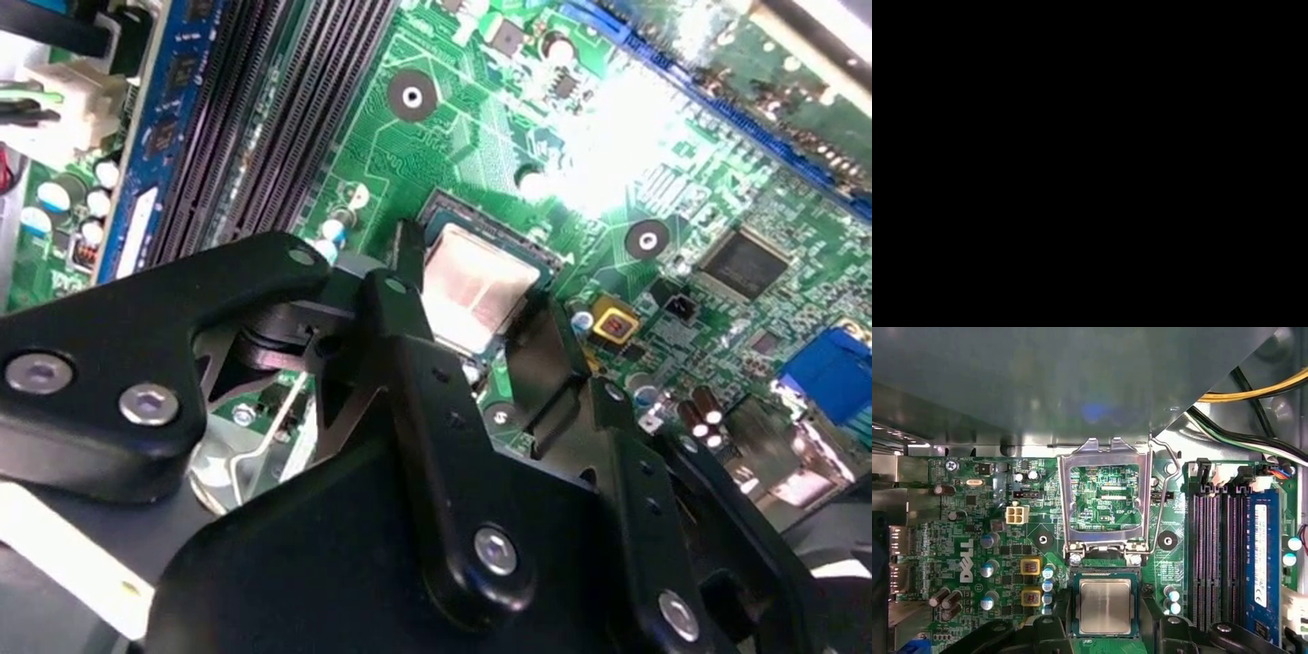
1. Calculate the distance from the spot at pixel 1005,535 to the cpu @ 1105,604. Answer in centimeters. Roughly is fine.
7 centimetres
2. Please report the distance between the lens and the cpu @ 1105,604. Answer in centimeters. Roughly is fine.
16 centimetres
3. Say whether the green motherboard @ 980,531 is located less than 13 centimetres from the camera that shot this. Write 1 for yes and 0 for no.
0
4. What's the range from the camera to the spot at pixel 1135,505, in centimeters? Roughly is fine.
16 centimetres
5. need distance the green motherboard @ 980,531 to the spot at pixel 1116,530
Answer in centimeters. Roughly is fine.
8 centimetres
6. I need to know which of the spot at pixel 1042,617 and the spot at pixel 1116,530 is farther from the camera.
the spot at pixel 1116,530
